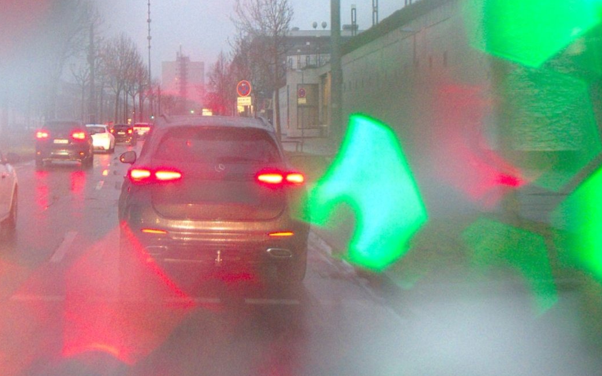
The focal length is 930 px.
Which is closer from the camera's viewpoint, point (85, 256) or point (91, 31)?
point (85, 256)

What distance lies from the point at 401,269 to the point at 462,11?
26985 millimetres

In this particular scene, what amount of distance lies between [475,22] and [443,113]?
537 cm

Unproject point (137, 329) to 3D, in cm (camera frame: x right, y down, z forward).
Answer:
(-142, 117, 805)

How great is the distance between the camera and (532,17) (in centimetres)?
3003

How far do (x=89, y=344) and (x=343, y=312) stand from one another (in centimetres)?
222

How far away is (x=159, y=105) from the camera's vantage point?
8.05m

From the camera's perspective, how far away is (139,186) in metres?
8.08

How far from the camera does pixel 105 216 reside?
7.95 meters

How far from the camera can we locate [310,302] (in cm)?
823

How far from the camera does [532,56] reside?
30.1 metres

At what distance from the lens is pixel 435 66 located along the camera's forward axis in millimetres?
38941

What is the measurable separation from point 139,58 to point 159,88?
33cm

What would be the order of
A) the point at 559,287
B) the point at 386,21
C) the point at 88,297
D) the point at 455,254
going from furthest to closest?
the point at 386,21
the point at 455,254
the point at 559,287
the point at 88,297

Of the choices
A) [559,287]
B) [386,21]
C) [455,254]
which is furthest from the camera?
[386,21]

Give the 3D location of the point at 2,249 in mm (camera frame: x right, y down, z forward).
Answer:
(-3304, 661, 10137)

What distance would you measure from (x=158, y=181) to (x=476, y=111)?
77.0 ft

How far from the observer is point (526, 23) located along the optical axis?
30022mm

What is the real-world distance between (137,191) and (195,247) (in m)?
0.69

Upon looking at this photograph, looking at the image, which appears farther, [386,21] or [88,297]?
[386,21]

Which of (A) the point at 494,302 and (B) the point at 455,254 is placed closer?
(A) the point at 494,302

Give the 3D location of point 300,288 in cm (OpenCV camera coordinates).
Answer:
(-1, 85, 832)

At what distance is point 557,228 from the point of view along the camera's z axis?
11960 millimetres
